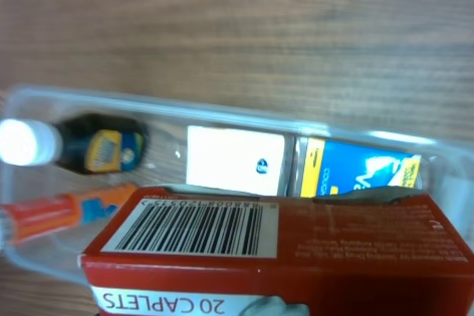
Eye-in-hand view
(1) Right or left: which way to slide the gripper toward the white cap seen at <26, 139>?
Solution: Easy: left.
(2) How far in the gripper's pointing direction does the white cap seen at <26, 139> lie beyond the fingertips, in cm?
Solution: The white cap seen at <26, 139>: 12.2 centimetres.
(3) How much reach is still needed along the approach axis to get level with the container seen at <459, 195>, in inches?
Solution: About 4.2 inches.
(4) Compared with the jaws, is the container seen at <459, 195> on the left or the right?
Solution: Hmm, right.
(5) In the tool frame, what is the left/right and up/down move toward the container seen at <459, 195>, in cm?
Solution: It's 11.4 centimetres right and 2.1 centimetres down in the gripper's frame.
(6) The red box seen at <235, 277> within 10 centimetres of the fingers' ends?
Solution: Yes.
